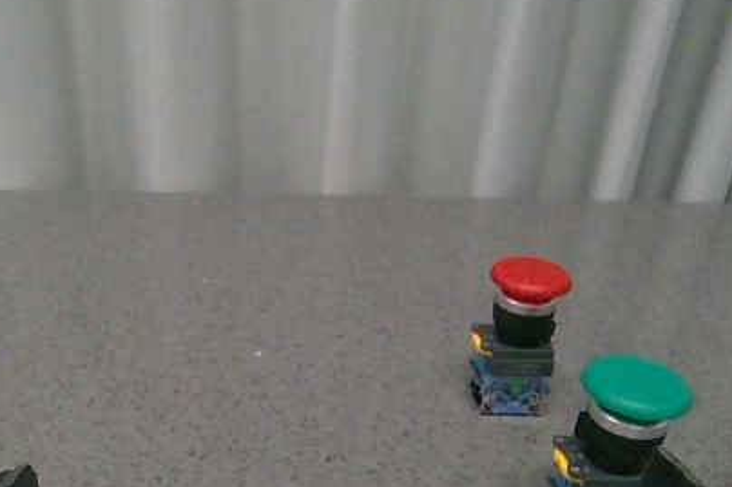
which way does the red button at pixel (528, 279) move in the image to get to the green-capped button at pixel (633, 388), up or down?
Down.
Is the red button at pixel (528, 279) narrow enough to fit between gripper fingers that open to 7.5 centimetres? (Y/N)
Y.
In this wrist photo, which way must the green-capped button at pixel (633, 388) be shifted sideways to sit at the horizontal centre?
Left.
